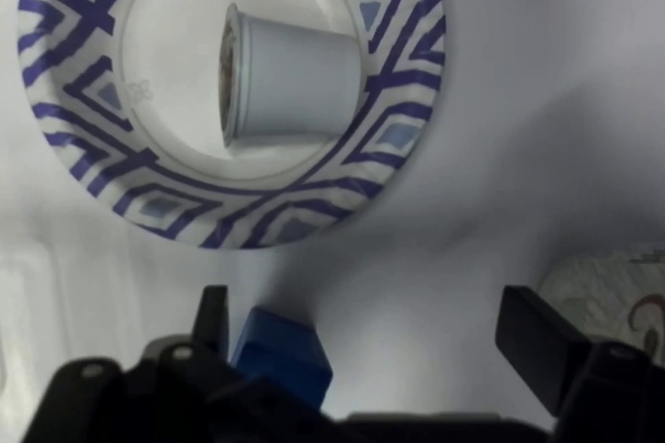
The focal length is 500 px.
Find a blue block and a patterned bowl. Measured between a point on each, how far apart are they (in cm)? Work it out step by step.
Blue block: pixel (280, 351), depth ≈ 16.8 cm
Patterned bowl: pixel (204, 209), depth ≈ 17.9 cm
Offset across the image ≈ 5.5 cm
Depth offset = 17.9 − 16.8 = 1.1 cm
Straight-line distance = √(offset across the image² + depth offset²) = √(5.5² + 1.1²) = 5.6 cm
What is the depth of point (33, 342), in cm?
21.6
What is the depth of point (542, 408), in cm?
22.3
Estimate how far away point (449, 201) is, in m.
0.216
